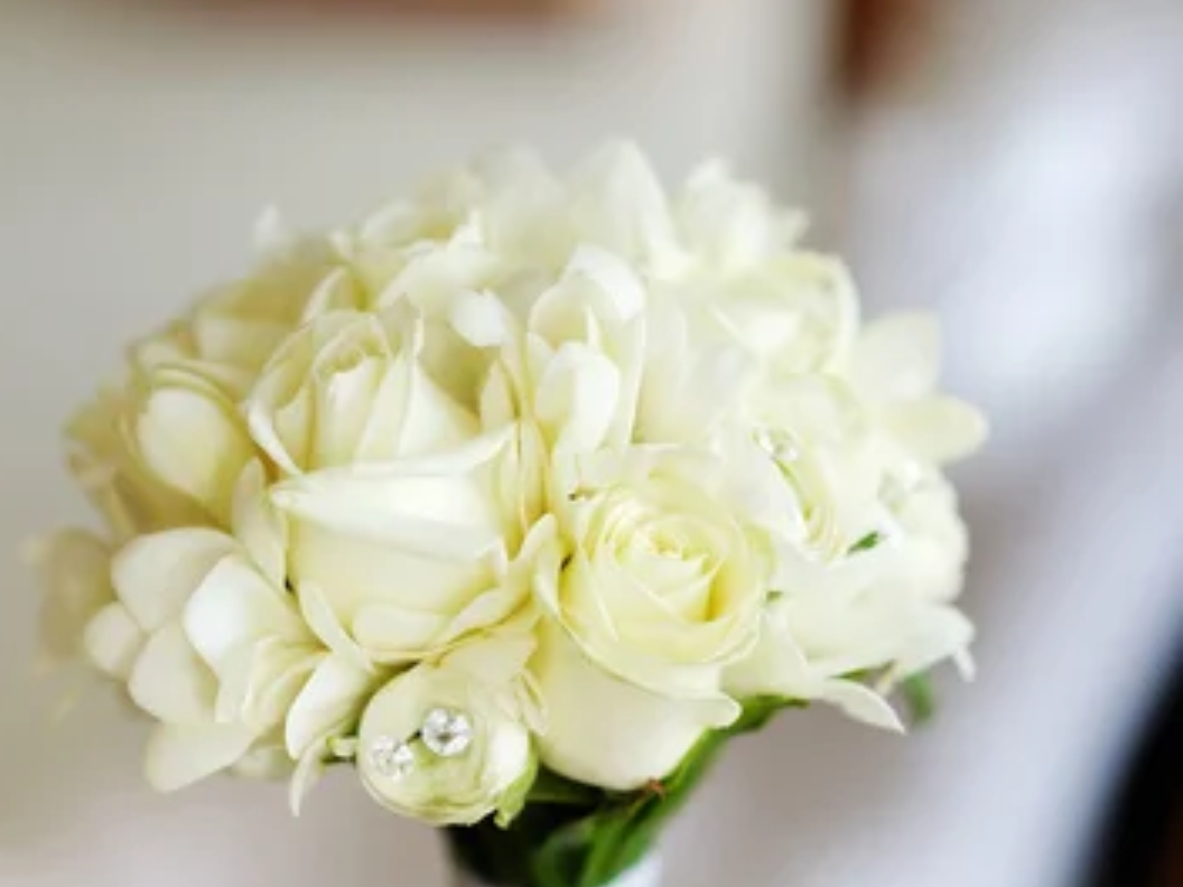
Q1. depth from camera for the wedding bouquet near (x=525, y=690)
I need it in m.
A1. Approx. 0.652 m.

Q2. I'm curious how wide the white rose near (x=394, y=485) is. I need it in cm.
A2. Approx. 6.7 cm.

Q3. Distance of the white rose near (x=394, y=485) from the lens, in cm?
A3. Approx. 63.9 cm.

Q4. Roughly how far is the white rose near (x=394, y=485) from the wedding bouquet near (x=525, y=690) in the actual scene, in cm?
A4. Approx. 4.7 cm.

